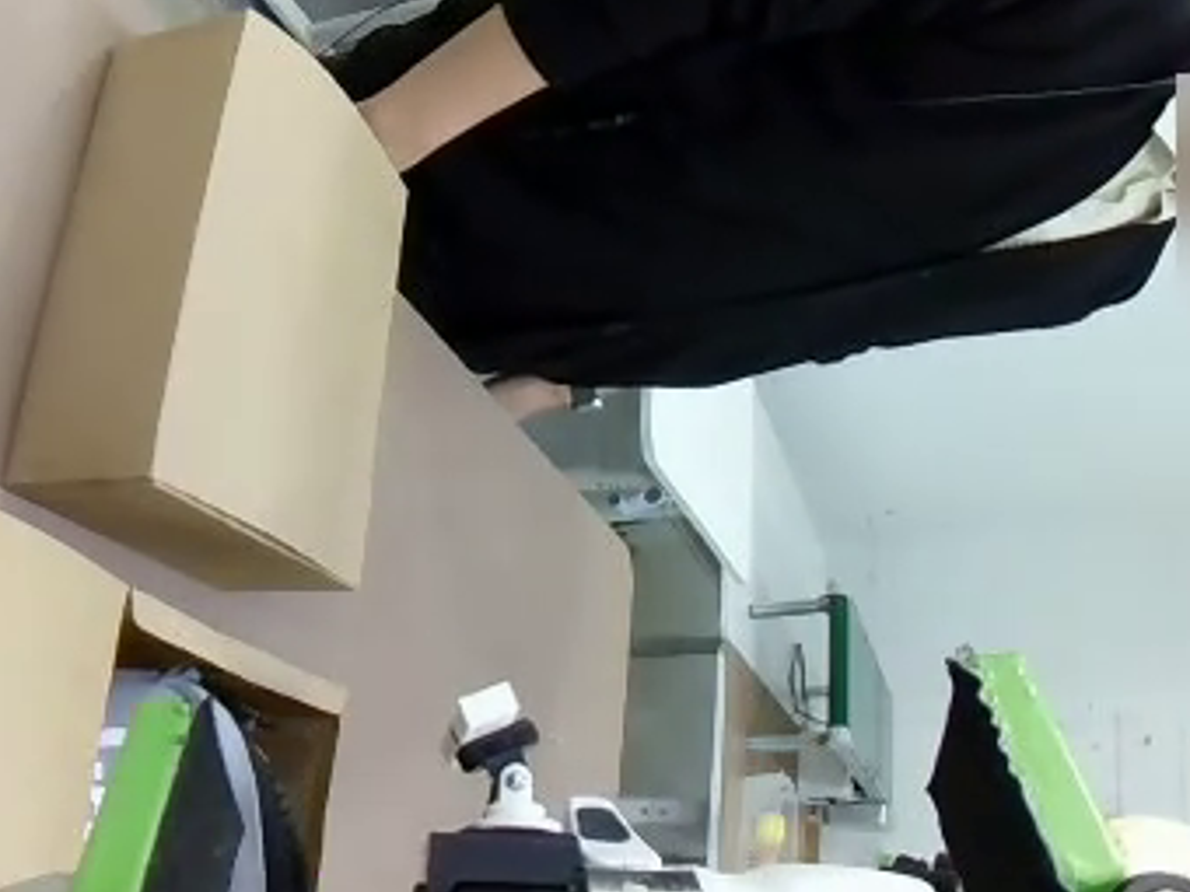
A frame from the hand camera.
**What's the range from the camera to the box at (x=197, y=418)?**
21.0 in

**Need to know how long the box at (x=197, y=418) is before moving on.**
10.6 in

